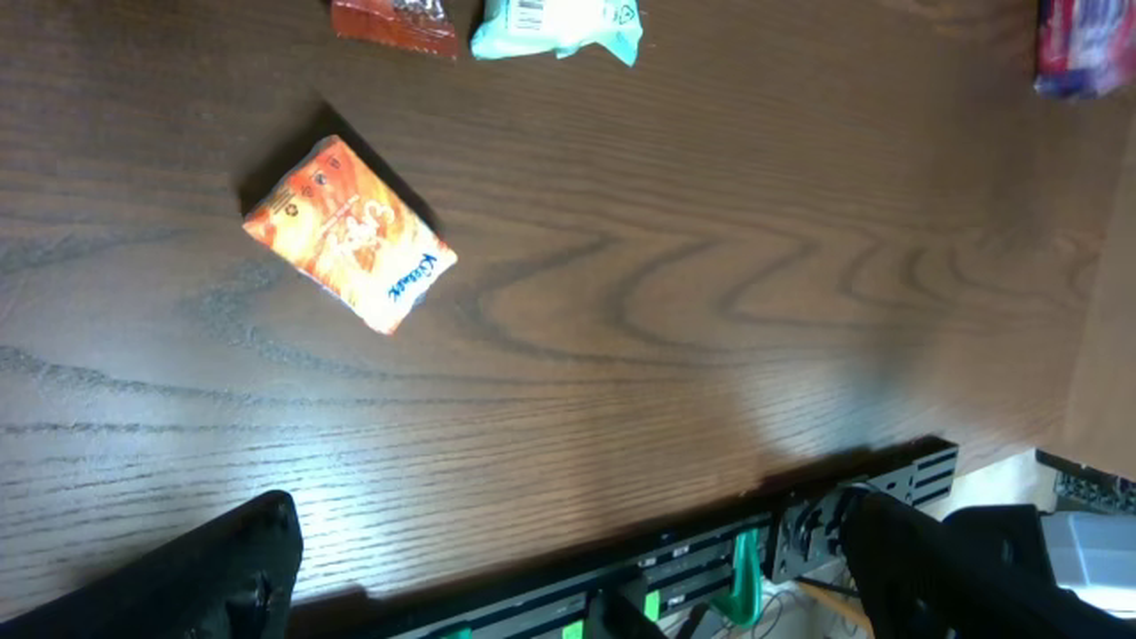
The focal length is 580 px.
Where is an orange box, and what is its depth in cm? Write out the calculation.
Pixel: (332, 220)
Endpoints: (286, 178), (415, 300)
Apparent size = √((415 - 286)² + (300 - 178)²) = 178 px
Actual size ≈ 7.1 cm
Depth = focal length · actual size / apparent size = 580 · 7.1 / 178 = 23.1 cm
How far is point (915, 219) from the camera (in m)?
0.524
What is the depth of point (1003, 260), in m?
0.638
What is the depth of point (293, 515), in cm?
9.7
